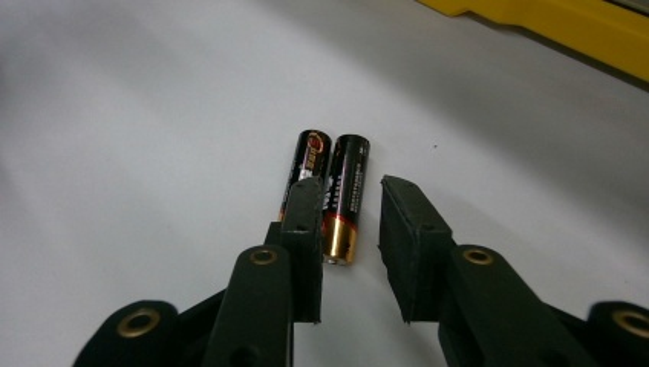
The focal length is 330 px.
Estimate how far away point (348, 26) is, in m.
0.172
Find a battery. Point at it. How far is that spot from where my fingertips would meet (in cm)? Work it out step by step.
Where the fingertips would meet: at (350, 202), depth ≈ 11.2 cm
Battery: at (343, 196), depth ≈ 10.8 cm
Ahead = object depth - fingertip depth = 10.8 - 11.2 = -0.4 cm
Right of the fingertips ≈ -0.2 cm
Down from the fingertips ≈ -0.2 cm
Straight-line distance = √(ahead² + right² + down²) = √((-0.4)² + (-0.2)² + (-0.2)²) = 0.5 cm
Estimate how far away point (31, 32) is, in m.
0.204
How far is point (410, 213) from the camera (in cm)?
7.9
